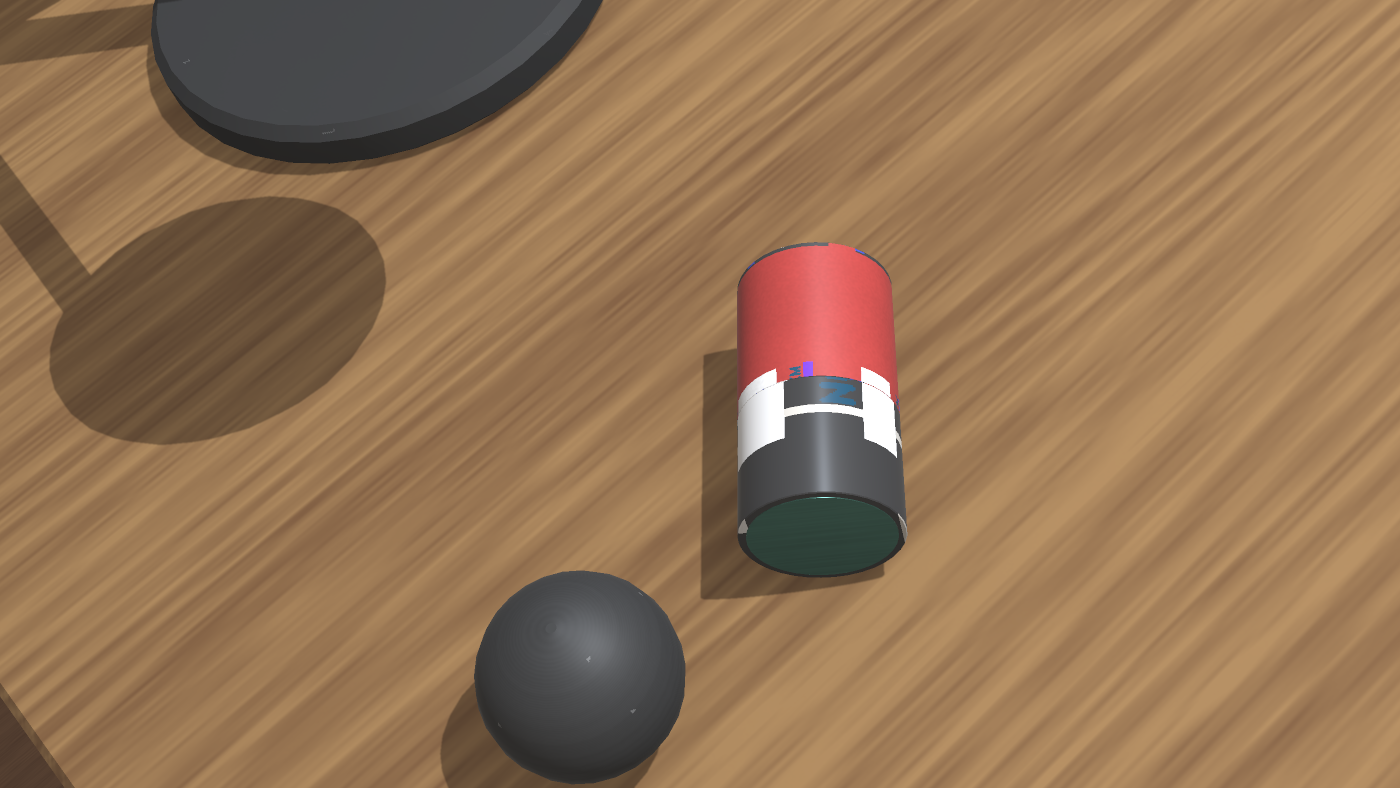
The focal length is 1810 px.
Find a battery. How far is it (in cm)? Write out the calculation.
Position in the image: (818, 413)
Edges: (822, 242), (822, 577)
Size in pixels = 577 - 242 = 335 px
Real size ~ 6.8 cm
Distance from the camera = focal length * real size / size in pixels = 1810 * 6.8 / 335 = 36.7 cm
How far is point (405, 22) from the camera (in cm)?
46.8
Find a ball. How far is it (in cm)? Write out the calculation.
Position in the image: (580, 677)
Edges: (532, 582), (626, 771)
Size in pixels = sqrt((626 - 532)**2 + (771 - 582)**2) = 211 px
Real size ~ 3.9 cm
Distance from the camera = focal length * real size / size in pixels = 1810 * 3.9 / 211 = 33.5 cm
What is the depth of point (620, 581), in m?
0.339
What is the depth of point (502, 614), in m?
0.335
